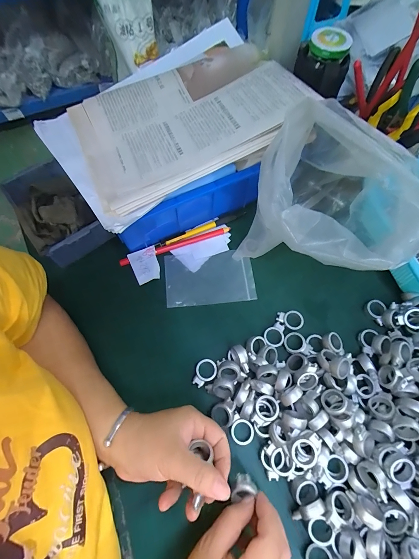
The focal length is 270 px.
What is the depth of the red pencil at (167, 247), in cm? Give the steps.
Edges: (119, 264), (230, 228)
Real size parallel to the image plane ≈ 17.3 cm
Size in pixels = √((230 - 119)² + (264 - 228)²) = 117 px
Distance = focal length × real size / size in pixels = 270 × 17.3 / 117 = 39.9 cm
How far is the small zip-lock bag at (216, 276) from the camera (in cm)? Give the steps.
Edges: (165, 282), (253, 275)
Real size parallel to the image plane ≈ 12.6 cm
Size in pixels = √((253 - 165)² + (282 - 275)²) = 88 px
Distance = focal length × real size / size in pixels = 270 × 12.6 / 88 = 38.7 cm
